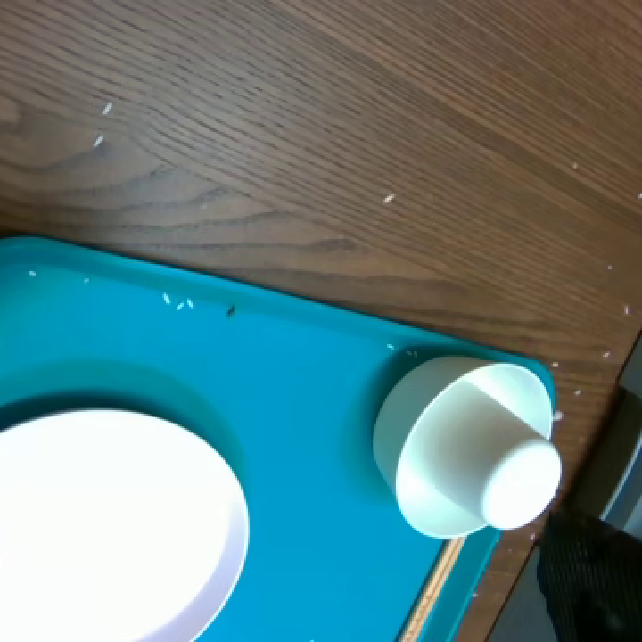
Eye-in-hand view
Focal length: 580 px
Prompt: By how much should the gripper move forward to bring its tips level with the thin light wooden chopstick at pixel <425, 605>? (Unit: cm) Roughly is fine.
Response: The thin light wooden chopstick at pixel <425, 605> is 24 centimetres ahead.

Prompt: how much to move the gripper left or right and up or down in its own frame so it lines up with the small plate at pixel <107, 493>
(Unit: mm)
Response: In the gripper's frame, pointing the fingers straight at the small plate at pixel <107, 493> calls for a shift of 84 millimetres left and 144 millimetres down.

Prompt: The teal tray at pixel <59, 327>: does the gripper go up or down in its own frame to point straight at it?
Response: To aim directly at the teal tray at pixel <59, 327>, the end effector must shift, in its own frame, down.

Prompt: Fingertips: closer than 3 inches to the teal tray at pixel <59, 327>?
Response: No.

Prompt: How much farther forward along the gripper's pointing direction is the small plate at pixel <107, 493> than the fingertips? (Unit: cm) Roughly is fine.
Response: About 16 centimetres, forward only.

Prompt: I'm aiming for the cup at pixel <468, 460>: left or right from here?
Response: It's right for the cup at pixel <468, 460>.

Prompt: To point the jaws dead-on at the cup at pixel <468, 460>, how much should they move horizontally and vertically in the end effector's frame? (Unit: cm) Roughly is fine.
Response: The in-plane displacement from the gripper axis to the cup at pixel <468, 460> amounts to 11 centimetres right and 14 centimetres down.

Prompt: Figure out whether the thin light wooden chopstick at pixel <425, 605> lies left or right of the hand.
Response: It's right for the thin light wooden chopstick at pixel <425, 605>.

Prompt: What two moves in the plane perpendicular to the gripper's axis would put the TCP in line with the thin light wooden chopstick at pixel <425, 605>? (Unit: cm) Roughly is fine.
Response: The in-plane displacement from the gripper axis to the thin light wooden chopstick at pixel <425, 605> amounts to 12 centimetres right and 33 centimetres down.

